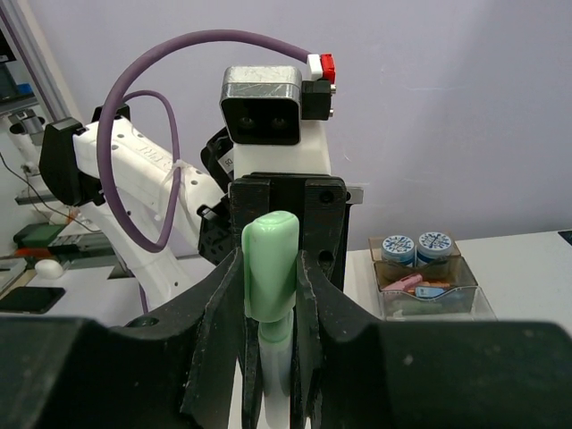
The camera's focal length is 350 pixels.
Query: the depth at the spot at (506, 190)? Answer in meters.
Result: ~0.749 m
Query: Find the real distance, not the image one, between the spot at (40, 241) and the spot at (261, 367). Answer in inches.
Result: ~110.9 in
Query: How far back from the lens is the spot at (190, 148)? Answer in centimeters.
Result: ~73.5 cm
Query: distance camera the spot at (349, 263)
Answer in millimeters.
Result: ~769 mm
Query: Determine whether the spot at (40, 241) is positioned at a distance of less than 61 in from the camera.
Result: no
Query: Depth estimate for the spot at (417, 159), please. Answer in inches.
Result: ~28.6 in
